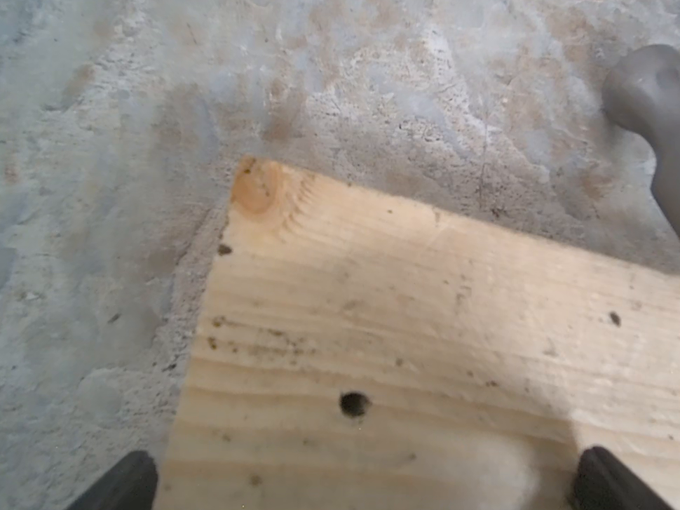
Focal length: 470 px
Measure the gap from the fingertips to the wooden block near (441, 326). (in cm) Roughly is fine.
3 centimetres
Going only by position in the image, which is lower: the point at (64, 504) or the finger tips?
the point at (64, 504)
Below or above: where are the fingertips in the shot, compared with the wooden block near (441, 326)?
below
